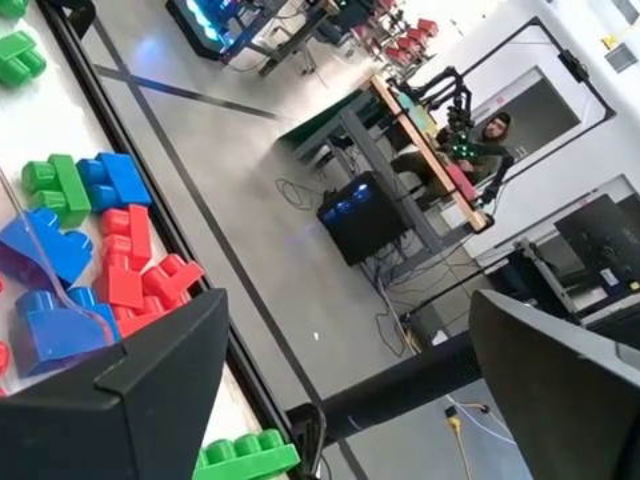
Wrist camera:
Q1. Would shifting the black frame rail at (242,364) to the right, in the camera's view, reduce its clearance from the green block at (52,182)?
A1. no

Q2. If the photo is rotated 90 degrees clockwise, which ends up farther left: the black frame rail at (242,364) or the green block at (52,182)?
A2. the black frame rail

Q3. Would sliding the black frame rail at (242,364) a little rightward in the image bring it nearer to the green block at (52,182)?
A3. no

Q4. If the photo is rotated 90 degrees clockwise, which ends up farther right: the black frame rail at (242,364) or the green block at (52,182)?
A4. the green block

